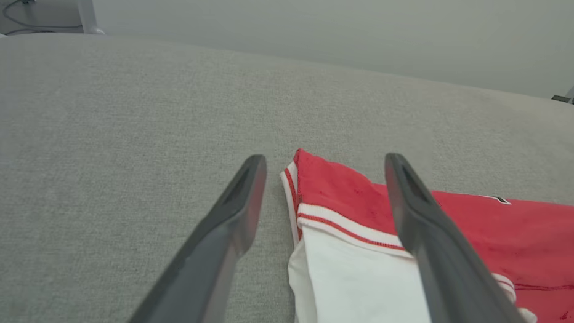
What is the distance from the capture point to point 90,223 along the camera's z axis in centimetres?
19.9

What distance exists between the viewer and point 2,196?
0.203 meters

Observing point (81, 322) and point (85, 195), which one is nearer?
point (81, 322)

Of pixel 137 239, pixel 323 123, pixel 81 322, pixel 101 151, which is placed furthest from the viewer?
pixel 323 123

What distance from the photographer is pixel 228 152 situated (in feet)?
0.848

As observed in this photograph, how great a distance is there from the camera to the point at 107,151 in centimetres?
24.0

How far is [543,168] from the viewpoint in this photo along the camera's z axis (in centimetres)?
32.2

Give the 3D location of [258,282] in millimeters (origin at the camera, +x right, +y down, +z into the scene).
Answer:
(-17, 74, 191)

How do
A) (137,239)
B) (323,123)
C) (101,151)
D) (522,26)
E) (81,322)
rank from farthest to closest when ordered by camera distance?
(522,26), (323,123), (101,151), (137,239), (81,322)

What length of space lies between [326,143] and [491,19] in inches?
20.01

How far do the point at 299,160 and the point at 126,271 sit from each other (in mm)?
129

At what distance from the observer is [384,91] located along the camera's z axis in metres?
0.382

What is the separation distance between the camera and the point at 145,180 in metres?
0.227

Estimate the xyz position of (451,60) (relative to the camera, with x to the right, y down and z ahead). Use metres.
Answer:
(0.347, -0.214, 0.594)

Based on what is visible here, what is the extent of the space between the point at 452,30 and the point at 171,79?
0.528 m

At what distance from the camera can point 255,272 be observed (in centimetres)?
19.4

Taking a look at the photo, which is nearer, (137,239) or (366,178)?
(137,239)

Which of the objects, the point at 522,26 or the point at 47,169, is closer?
the point at 47,169

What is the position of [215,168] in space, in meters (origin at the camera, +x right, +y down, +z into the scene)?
(-0.055, 0.005, 0.244)

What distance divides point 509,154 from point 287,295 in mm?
311

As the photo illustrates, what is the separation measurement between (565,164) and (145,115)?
480 mm

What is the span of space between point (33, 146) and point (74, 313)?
0.138 meters

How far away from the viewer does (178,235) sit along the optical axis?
0.665 ft
